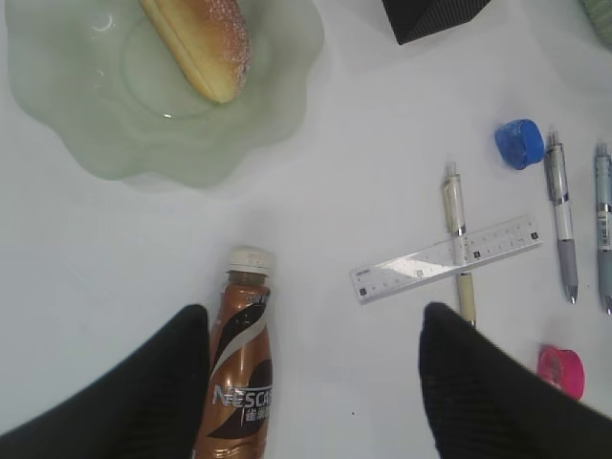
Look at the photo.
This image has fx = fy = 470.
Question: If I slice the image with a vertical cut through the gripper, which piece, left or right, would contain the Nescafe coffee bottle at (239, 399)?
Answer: left

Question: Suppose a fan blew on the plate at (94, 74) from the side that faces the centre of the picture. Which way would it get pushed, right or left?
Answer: left

